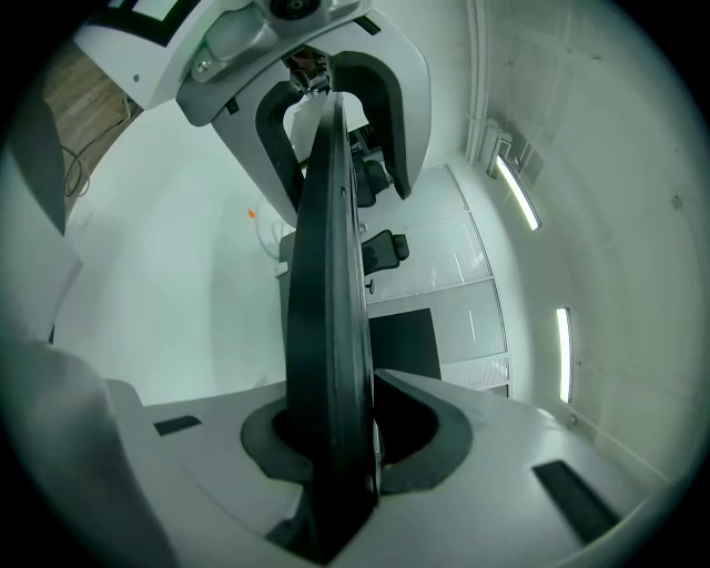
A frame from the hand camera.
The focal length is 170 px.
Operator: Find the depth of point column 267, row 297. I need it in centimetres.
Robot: 48.8 cm or so.
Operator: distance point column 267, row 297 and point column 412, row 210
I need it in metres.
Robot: 2.981 m or so.
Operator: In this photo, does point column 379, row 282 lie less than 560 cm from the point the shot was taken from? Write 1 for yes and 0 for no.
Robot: 1
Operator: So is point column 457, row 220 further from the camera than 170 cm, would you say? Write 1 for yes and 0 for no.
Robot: 1
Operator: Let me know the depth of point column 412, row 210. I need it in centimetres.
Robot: Approximately 278.8 cm.
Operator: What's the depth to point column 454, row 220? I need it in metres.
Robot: Maybe 2.509 m.
